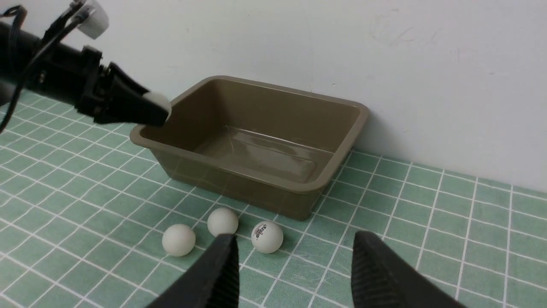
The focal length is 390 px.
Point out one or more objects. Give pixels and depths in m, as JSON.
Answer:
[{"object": "box", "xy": [256, 177], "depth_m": 0.482}, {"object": "logo ball", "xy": [267, 236], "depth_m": 0.478}]

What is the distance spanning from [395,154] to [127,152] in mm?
474

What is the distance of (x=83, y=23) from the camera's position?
404 millimetres

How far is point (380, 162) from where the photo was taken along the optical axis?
2.105ft

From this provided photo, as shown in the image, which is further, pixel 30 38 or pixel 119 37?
pixel 119 37

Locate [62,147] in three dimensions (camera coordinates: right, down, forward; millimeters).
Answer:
(-415, -25, 738)

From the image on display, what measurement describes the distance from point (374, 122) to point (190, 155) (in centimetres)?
29.7

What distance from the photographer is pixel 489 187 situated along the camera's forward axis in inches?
22.87

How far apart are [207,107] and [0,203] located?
36.0 cm

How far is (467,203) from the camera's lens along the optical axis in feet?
1.826

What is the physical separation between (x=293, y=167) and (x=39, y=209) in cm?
39.5

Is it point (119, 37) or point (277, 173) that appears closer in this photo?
point (277, 173)

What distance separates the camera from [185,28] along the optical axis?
26.78 inches

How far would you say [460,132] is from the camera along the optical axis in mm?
573

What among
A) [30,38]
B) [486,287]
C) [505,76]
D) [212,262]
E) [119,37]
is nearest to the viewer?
[212,262]

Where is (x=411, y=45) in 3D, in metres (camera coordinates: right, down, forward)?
(0.175, -0.156, 0.528)

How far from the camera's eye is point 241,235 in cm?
52.8

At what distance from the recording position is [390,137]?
63.2 centimetres
